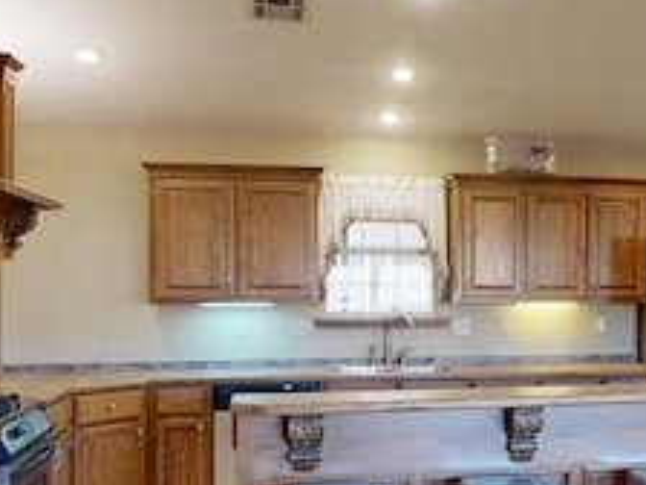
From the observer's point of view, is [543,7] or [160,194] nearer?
[543,7]

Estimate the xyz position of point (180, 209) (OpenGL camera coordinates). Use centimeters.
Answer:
(-80, 19, -579)

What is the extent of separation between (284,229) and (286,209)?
0.12m

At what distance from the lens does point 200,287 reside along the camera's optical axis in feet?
19.0

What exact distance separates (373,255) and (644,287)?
183 centimetres

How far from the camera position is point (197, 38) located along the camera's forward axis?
4916 millimetres

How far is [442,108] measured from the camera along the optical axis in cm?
570

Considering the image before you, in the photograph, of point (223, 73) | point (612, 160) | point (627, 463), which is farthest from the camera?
point (612, 160)

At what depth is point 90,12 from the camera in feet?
15.5

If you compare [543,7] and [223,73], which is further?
[223,73]

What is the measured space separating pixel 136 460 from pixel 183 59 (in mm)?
2195

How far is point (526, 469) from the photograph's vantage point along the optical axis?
314cm

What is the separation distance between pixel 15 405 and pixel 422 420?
1.81m

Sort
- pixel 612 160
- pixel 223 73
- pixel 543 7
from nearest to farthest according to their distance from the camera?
1. pixel 543 7
2. pixel 223 73
3. pixel 612 160

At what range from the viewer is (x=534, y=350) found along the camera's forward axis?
20.4 feet

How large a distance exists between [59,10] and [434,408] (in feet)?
9.06

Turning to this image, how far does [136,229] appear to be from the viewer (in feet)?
20.0

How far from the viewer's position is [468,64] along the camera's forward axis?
5.08 meters

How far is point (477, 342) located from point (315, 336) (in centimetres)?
107

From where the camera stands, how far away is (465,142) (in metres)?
6.23

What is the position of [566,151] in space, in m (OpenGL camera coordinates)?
(1.68, 0.63, -6.23)

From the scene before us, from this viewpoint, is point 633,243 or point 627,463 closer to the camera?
point 627,463

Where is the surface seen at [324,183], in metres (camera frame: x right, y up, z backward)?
(0.04, 0.38, -6.12)
